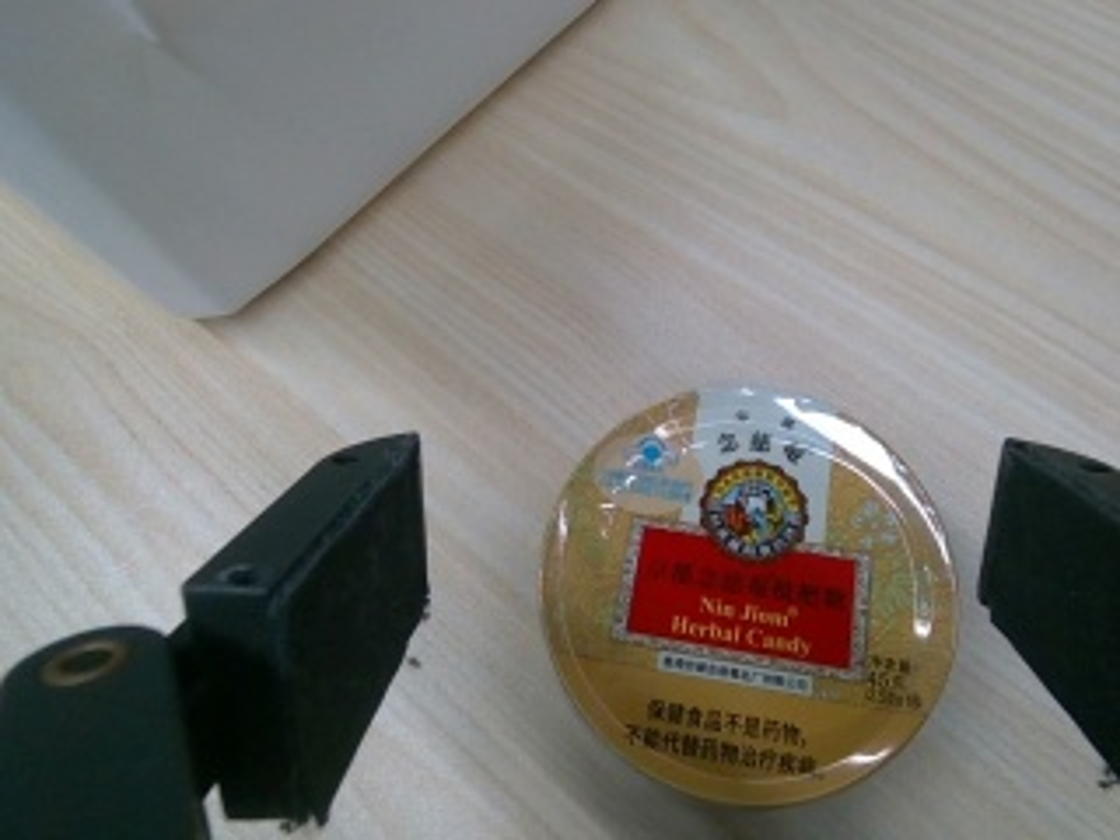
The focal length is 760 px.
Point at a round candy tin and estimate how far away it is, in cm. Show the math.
Position in the image: (750, 575)
Edge pixels: (544, 596), (953, 596)
Size in the image = 953 - 544 = 409 px
Physical size ≈ 6.7 cm
Distance from the camera = focal length × physical size / size in the image = 760 × 6.7 / 409 = 12.4 cm
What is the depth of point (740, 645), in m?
0.122
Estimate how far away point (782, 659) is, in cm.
12.1
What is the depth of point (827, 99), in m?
0.196
